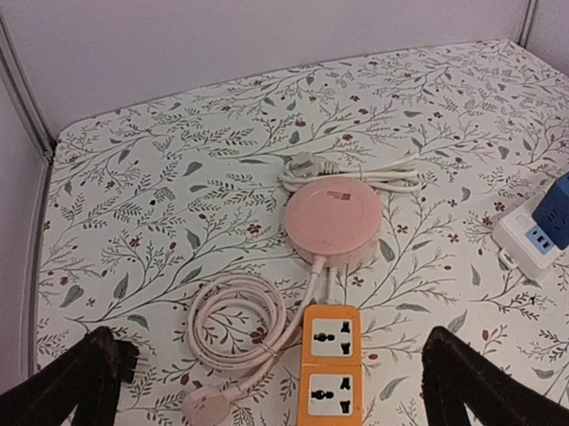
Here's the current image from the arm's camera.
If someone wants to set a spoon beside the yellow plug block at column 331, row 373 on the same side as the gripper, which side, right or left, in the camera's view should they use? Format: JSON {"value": "left"}
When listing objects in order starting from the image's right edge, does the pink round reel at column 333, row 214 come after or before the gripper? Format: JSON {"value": "before"}
